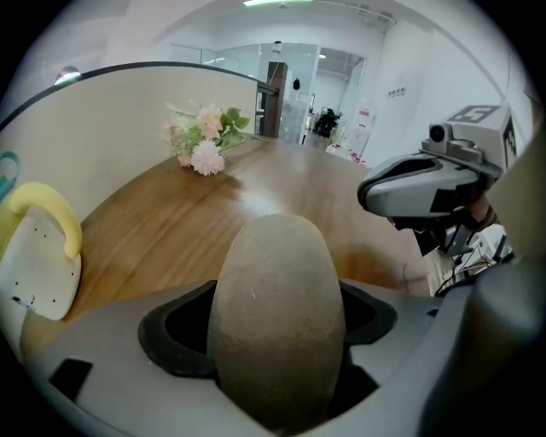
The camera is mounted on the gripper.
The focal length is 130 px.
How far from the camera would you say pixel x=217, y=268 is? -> 4.6 in
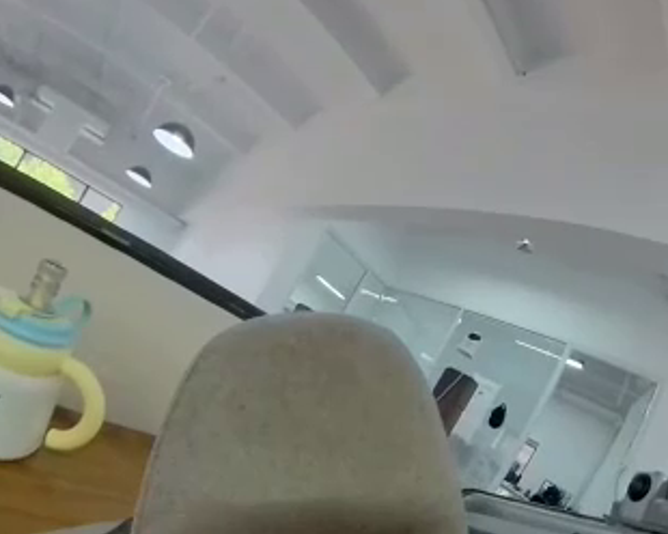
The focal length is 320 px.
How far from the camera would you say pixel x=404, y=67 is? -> 124.2 in
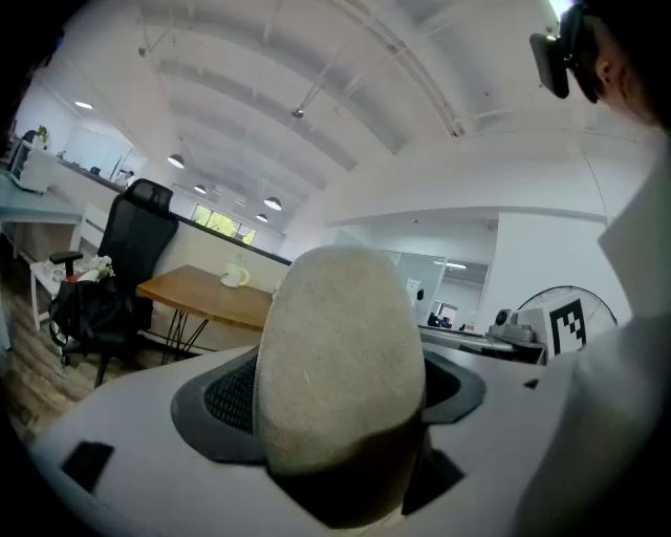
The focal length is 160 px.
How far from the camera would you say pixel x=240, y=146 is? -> 131.1 in
